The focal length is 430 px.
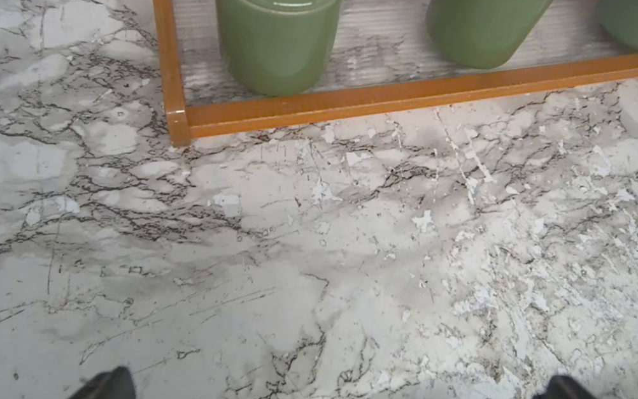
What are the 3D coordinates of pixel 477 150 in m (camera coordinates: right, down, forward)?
(0.115, -0.035, 0.307)

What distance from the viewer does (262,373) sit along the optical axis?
0.762 feet

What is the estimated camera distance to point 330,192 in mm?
276

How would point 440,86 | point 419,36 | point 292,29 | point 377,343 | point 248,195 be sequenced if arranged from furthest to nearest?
point 419,36
point 440,86
point 248,195
point 377,343
point 292,29

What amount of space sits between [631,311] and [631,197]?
8.3 cm

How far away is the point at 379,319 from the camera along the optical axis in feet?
0.825

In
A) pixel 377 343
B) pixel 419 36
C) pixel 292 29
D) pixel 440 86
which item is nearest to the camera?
pixel 292 29

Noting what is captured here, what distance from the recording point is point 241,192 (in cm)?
26.7

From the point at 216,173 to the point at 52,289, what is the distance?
101 millimetres

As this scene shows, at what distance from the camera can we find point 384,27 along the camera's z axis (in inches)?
13.15

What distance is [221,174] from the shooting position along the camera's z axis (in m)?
0.270

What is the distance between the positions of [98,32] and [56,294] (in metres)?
0.169

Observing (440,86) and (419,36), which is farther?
(419,36)

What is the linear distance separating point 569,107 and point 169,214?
31.2cm

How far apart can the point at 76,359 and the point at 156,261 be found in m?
0.055

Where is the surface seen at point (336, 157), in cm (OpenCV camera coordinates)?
(1.2, -2.7, 28.7)

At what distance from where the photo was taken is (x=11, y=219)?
241 millimetres

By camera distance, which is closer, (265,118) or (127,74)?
(265,118)

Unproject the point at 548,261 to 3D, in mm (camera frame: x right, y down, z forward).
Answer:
(150, 36, 281)

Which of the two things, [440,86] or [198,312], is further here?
[440,86]

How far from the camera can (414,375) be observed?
24.3cm

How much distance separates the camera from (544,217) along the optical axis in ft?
0.962

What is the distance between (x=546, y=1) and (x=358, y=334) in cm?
22.5
